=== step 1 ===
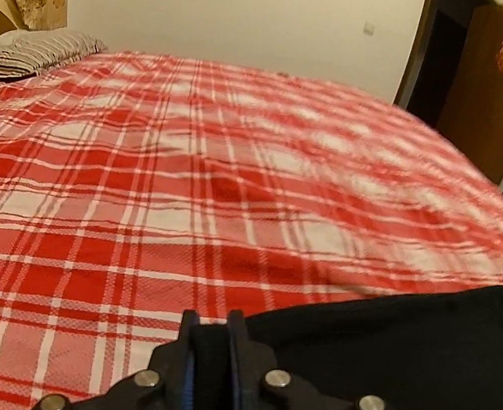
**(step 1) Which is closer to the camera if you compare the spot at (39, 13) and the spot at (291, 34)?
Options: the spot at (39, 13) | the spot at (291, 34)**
the spot at (39, 13)

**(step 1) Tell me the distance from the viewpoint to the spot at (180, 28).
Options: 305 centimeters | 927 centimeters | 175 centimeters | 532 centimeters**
175 centimeters

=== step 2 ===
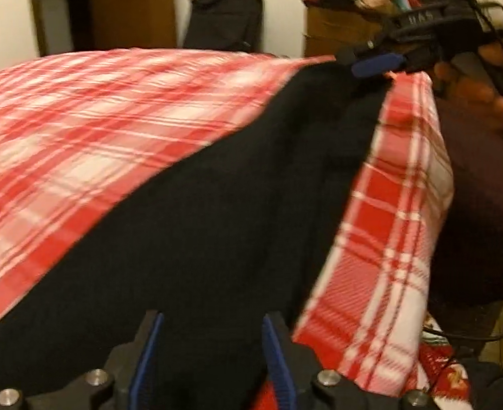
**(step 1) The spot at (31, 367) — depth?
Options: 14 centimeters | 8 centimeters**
14 centimeters

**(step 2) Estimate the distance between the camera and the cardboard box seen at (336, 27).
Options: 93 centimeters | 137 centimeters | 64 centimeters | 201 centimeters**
137 centimeters

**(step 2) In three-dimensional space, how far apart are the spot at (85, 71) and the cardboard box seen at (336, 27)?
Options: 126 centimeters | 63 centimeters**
126 centimeters

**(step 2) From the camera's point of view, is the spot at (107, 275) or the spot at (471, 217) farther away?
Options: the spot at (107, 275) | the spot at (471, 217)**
the spot at (471, 217)

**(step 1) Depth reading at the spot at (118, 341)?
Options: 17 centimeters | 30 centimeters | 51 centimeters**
17 centimeters

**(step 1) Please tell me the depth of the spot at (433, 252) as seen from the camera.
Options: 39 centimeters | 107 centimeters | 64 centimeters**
39 centimeters

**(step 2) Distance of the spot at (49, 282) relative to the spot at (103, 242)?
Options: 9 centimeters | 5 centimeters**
5 centimeters

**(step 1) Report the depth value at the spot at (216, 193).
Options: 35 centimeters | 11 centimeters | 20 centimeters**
35 centimeters

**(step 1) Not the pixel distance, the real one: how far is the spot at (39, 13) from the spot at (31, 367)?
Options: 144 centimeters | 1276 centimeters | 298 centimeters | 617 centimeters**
144 centimeters

